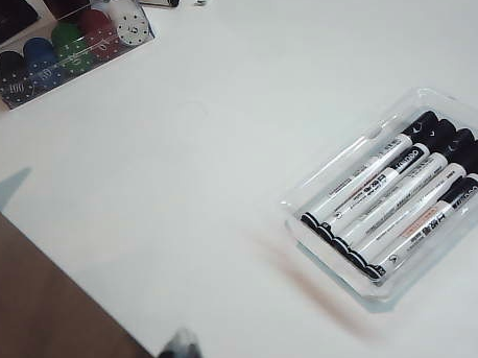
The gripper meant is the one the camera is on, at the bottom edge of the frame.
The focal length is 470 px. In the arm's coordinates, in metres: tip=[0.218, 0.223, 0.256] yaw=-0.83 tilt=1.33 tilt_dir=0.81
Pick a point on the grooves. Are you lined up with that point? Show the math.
Grooves: pixel (376, 193)
Going straight down, the gripper lands: below the picture
Gap right in the picture: about 0.068 m
Gap up in the picture: about 0.197 m
Picture right, in the arm's axes = (cos(yaw), sin(yaw)) = (cos(-0.83), sin(-0.83)) = (0.675, -0.738)
Picture up, in the arm's axes = (-sin(yaw), cos(yaw)) = (0.738, 0.675)
Move = gap right * picture right + gap up * picture up = 0.068 * (0.675, -0.738) + 0.197 * (0.738, 0.675) = (0.191, 0.083) m
Target = tip + move = (0.218, 0.223) + (0.191, 0.083) = (0.409, 0.306) m
Length of the move = sqrt(0.191^2 + 0.083^2) = 0.208 m
Lined up (within 0.02 m)? 0.208 >= 0.02, so no
